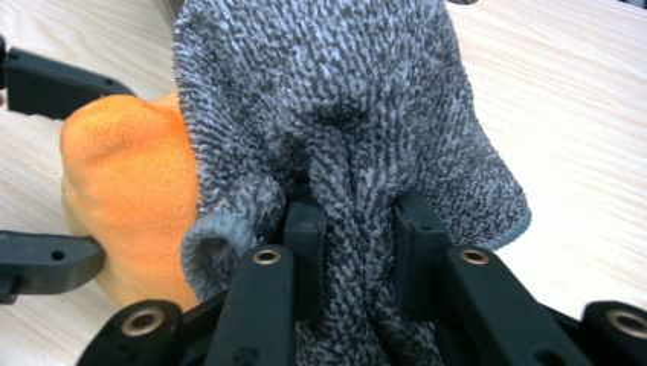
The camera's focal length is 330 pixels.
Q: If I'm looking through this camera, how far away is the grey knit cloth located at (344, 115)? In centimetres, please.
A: The grey knit cloth located at (344, 115) sits about 7.9 cm away.
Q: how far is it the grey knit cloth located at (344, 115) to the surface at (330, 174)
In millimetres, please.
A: 15 mm
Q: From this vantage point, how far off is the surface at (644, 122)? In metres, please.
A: The surface at (644, 122) sits about 0.281 m away.
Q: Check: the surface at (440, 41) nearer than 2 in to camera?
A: no
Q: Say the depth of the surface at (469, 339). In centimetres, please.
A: Maybe 6.2 cm.
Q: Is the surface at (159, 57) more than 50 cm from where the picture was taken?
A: no
